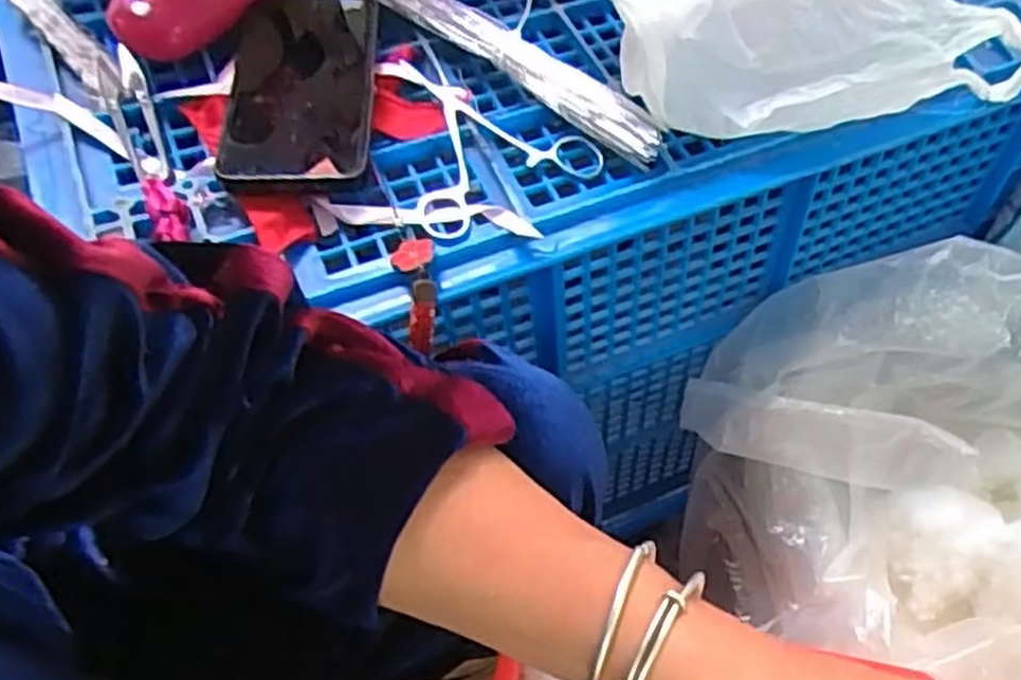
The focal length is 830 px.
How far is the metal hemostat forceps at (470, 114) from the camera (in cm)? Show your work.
Edges: (381, 68), (602, 173)
Physical size ≈ 14.7 cm
Size in the image = √((602 − 381)² + (173 − 68)²) = 245 px
Depth = focal length × physical size / size in the image = 830 × 14.7 / 245 = 49.8 cm
